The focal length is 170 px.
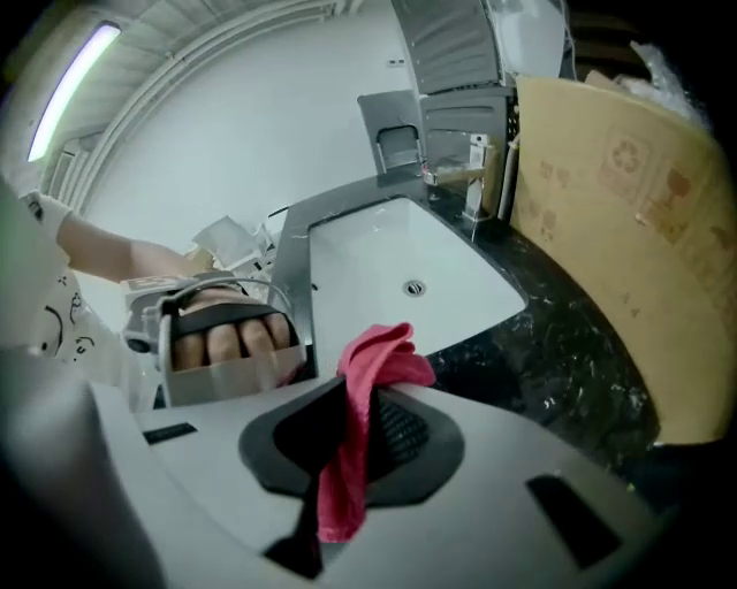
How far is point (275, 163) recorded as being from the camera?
4.828 ft

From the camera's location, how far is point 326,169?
1.637 metres

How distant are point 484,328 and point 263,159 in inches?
86.95

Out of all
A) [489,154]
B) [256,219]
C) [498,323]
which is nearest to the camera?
[498,323]

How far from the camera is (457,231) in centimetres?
30.1

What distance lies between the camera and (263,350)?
4.65 inches

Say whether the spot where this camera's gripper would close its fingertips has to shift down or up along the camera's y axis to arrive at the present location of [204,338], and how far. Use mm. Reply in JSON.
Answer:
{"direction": "up", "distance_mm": 21}

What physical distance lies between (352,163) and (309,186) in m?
0.544

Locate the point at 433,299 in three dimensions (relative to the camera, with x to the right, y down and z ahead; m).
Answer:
(0.105, 0.009, 0.234)

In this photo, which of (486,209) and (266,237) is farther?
(266,237)

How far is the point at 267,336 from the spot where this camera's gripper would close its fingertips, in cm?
7.0

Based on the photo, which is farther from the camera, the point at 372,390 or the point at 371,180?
the point at 371,180

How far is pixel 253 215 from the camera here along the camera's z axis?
174.4 centimetres

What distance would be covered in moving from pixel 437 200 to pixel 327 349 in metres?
0.430

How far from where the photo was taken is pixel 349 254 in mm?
353

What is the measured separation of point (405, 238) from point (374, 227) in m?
0.093

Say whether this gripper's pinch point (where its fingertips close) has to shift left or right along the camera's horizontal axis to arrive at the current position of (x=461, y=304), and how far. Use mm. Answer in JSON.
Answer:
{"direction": "right", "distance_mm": 145}

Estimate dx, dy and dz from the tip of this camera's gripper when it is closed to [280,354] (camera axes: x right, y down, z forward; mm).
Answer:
(-49, -9, 7)

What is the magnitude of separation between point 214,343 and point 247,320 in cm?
3.1

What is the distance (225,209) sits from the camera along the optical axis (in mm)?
1606

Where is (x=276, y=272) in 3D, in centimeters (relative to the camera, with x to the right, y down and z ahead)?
(-18.4, -4.7, 36.8)

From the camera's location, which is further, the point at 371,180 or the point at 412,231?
the point at 371,180

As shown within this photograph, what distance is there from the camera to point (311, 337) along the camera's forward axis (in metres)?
0.242

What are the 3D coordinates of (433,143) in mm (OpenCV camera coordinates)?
(362, -731, 653)

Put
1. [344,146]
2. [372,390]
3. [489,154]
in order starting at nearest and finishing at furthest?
1. [372,390]
2. [489,154]
3. [344,146]

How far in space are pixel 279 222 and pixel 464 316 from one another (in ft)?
6.877

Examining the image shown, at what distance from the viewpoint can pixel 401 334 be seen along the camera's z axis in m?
0.105
